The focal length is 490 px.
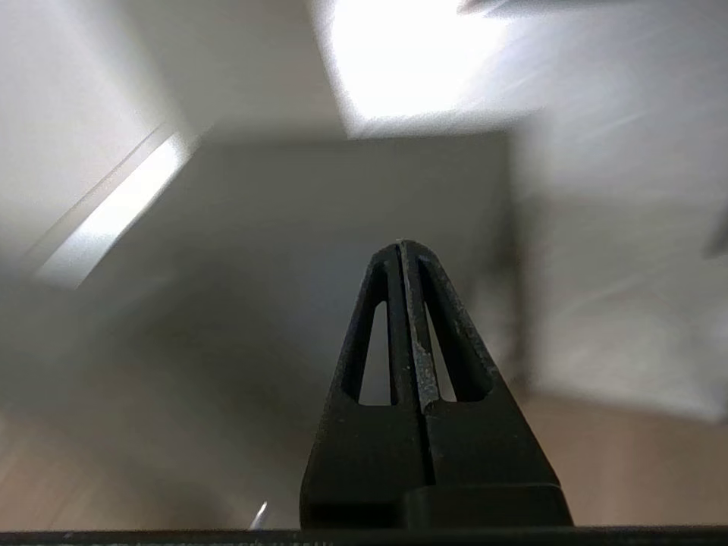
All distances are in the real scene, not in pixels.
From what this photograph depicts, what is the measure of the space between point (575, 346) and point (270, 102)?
791mm

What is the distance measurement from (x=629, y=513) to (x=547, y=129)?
41.66 inches

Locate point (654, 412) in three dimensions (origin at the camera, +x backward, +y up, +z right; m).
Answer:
(-0.825, -0.235, 0.490)

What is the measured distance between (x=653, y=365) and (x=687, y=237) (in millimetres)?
349

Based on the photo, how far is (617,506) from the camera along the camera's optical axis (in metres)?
0.747

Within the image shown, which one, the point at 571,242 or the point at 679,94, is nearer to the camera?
the point at 571,242

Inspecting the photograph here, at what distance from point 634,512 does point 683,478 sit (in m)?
0.096

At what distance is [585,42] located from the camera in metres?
1.725

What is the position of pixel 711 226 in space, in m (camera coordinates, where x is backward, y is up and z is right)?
(-1.060, 0.101, 0.754)

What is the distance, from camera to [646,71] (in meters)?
1.512

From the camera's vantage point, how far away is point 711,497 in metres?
0.723

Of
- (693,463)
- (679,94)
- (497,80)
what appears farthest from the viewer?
(497,80)

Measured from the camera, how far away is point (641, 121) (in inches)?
53.51

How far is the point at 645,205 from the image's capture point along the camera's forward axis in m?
1.147

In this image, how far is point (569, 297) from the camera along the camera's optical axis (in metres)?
1.025

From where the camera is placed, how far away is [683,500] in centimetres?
73.0

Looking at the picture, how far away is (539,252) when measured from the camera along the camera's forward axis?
1163 millimetres

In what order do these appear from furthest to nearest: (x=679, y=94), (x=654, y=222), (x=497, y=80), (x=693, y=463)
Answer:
(x=497, y=80) > (x=679, y=94) > (x=654, y=222) > (x=693, y=463)

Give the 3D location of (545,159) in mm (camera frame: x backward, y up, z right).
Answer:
(-1346, 312, 497)

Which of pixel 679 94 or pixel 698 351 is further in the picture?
pixel 679 94

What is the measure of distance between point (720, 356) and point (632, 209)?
0.412 m

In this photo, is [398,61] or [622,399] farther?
[398,61]

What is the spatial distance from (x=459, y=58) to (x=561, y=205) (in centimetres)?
94.3
